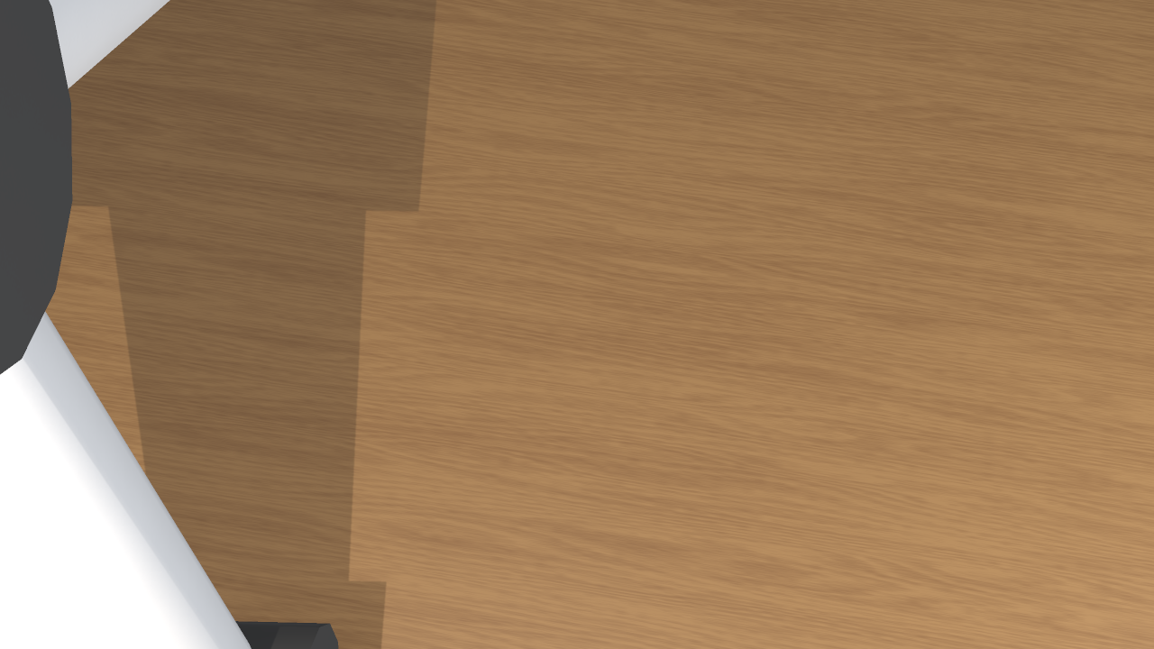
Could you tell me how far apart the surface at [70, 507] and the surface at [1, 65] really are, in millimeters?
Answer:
Close to 132 mm.
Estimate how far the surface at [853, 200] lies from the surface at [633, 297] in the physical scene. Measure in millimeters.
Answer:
I get 154 mm.
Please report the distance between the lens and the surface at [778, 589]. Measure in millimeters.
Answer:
Its depth is about 723 mm.
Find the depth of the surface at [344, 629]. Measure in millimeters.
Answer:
Somewhere near 718 mm.
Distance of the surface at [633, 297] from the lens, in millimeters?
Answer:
It's 791 mm away.
